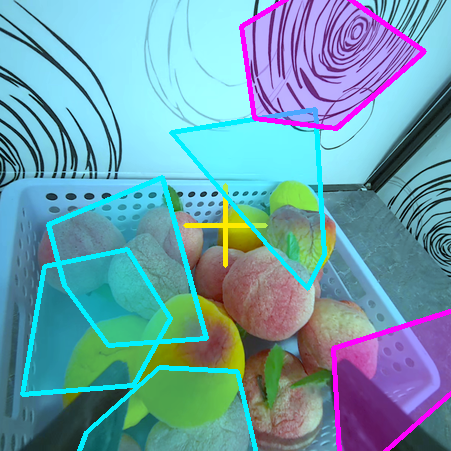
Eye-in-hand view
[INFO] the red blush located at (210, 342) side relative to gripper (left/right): left
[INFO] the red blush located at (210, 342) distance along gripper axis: 4 cm
